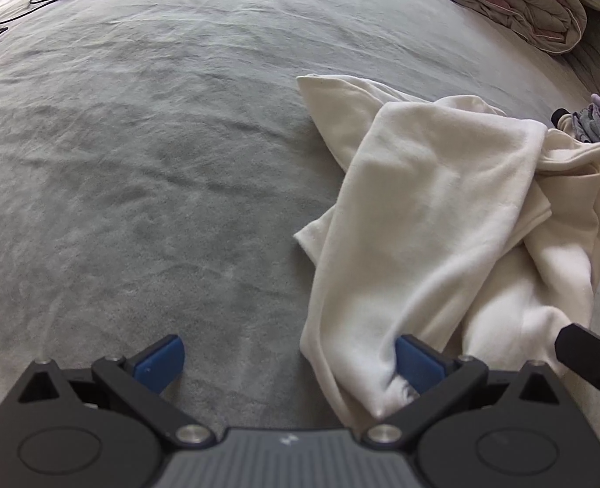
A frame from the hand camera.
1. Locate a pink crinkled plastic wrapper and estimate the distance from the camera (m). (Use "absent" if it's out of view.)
absent
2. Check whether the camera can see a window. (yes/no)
no
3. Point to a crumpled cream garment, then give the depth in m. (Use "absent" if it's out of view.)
(437, 224), 0.159 m
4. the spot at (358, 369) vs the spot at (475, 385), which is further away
the spot at (358, 369)
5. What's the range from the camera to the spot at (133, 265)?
around 0.156 m
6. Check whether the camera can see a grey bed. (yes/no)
yes
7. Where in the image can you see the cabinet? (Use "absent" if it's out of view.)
absent
